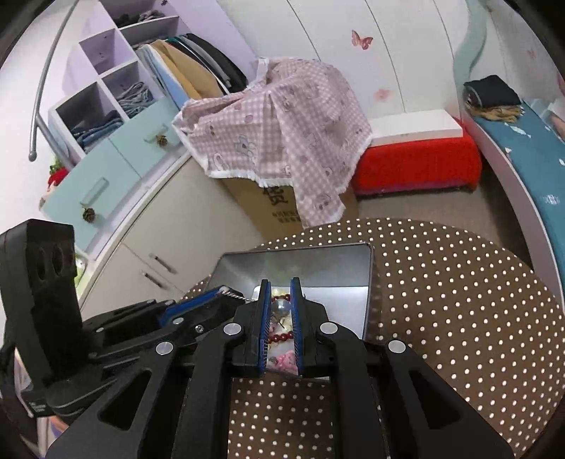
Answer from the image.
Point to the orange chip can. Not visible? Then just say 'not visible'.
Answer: not visible
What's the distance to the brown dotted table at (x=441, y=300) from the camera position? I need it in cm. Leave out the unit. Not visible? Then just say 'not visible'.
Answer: 14.1
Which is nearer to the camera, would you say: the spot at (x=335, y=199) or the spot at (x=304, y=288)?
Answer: spot at (x=304, y=288)
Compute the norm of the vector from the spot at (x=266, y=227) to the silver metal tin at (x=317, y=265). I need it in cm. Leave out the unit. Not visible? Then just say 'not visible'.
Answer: 94.6
